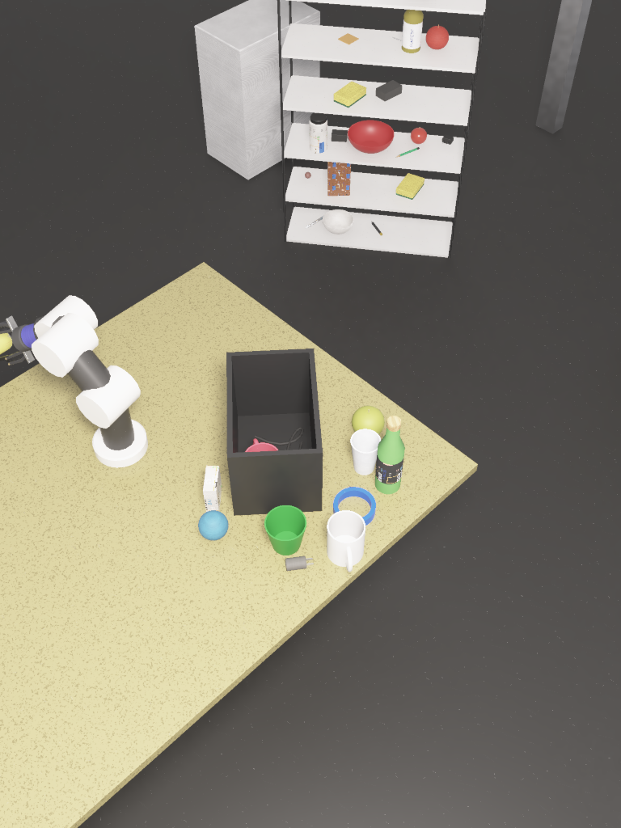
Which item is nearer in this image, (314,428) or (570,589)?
(314,428)

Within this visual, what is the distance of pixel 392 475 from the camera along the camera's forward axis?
6.921 ft

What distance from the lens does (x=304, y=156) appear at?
346.2 centimetres

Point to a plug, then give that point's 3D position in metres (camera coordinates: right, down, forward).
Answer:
(297, 563), at (-0.029, 0.321, 2.023)

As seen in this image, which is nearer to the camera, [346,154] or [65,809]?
[65,809]

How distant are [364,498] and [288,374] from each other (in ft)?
1.110

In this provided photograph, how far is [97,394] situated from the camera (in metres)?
2.052

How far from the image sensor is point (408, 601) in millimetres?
2764

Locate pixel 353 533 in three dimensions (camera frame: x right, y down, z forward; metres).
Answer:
(0.095, 0.263, 2.076)

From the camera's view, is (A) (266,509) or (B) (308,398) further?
(B) (308,398)

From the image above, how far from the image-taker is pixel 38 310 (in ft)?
11.605

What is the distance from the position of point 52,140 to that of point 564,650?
3.090 metres

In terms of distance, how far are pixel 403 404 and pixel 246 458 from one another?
1358mm

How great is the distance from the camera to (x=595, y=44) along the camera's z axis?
473.3cm

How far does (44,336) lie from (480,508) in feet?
5.034

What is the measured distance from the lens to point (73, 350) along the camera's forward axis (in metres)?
2.018

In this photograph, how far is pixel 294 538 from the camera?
1.995 m

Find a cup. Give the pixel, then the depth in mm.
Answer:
(285,529), 2094 mm

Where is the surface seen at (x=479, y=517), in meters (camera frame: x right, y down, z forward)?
(0.531, 0.323, 2.949)
